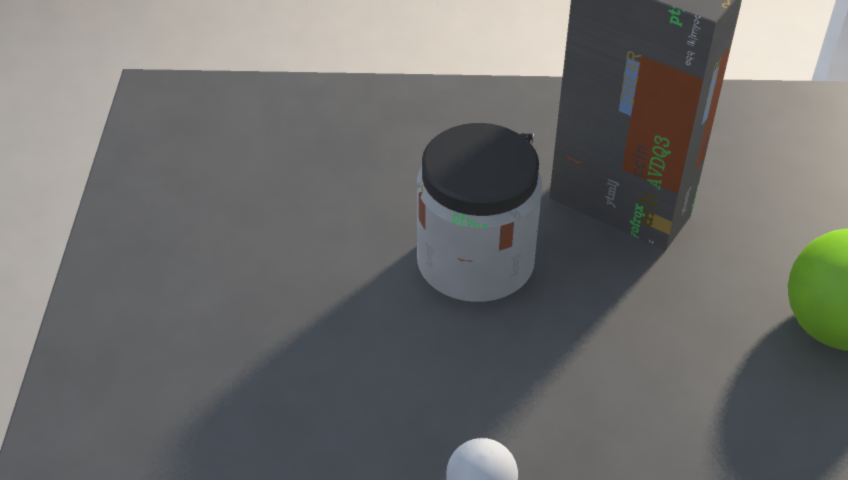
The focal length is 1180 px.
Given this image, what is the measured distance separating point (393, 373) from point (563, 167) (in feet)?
0.628

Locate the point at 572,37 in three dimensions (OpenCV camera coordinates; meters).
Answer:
(0.092, -0.125, 0.731)

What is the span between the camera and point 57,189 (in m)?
1.772

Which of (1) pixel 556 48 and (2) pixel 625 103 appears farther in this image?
(1) pixel 556 48

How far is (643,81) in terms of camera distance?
0.720 meters

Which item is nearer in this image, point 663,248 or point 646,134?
point 646,134

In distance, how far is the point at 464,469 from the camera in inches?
25.22

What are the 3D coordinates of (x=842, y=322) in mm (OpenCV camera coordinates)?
(249, 49, 702)

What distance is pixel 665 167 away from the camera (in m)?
0.753

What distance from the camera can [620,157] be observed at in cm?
77.1

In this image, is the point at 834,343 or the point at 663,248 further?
the point at 663,248

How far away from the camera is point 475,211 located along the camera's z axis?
0.707m

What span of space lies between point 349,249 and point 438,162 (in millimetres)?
113

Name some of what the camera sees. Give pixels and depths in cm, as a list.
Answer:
- jar (478, 211): 70.6 cm

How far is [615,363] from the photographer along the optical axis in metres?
0.735

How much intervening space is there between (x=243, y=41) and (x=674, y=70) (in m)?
1.420

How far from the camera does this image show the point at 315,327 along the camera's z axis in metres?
0.754

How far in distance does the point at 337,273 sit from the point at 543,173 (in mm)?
174
